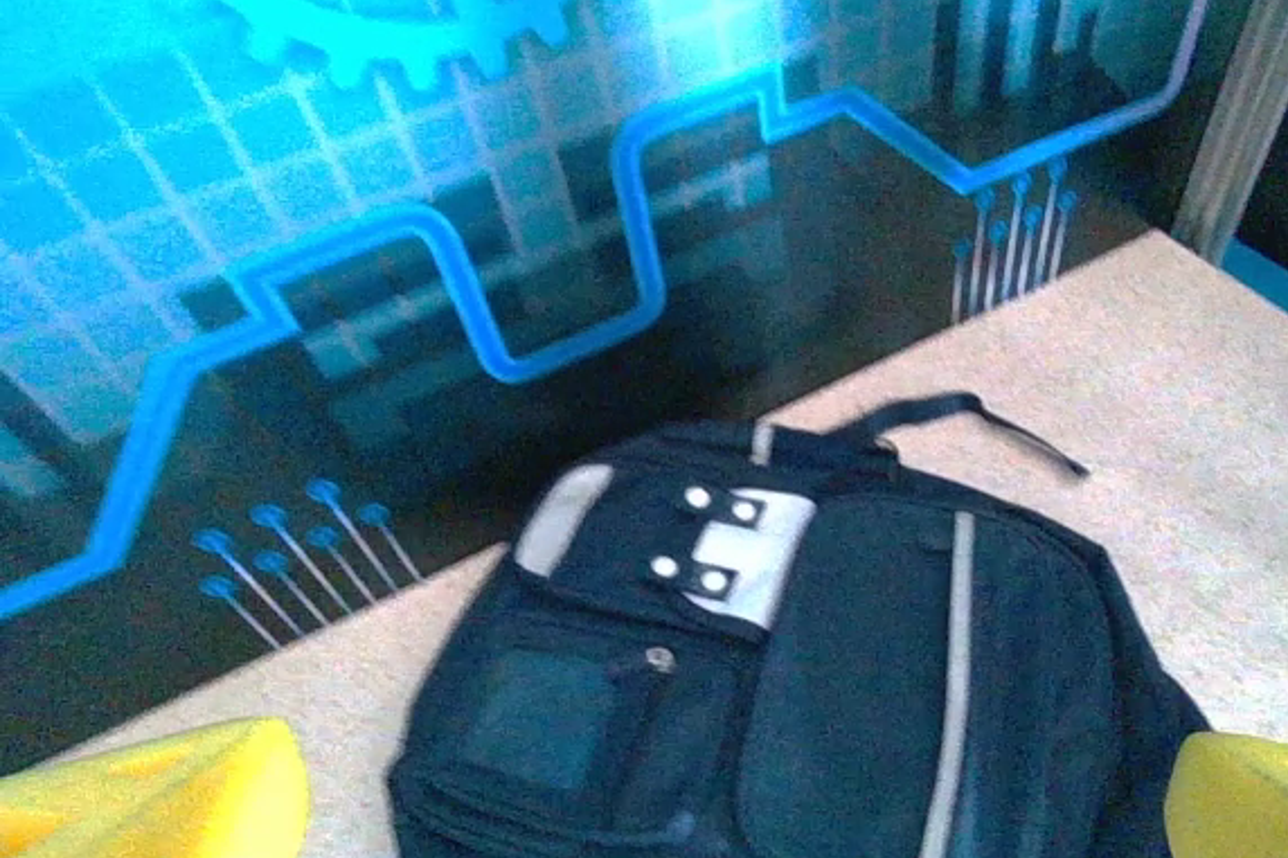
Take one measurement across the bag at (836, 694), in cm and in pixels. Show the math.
Real size ≈ 44.2 cm
Endpoints: (419, 694), (1185, 694)
Size in pixels = 1185 − 419 = 766 px
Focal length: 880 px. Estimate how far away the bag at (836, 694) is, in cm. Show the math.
Distance = focal length × real size ÷ size in pixels = 880 × 44.2 ÷ 766 = 50.8 cm
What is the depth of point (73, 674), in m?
0.57
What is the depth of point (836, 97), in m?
0.56
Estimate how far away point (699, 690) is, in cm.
49.8
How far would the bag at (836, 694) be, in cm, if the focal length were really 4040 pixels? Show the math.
Distance = focal length × real size ÷ size in pixels = 4040 × 44.2 ÷ 766 = 233.1 cm
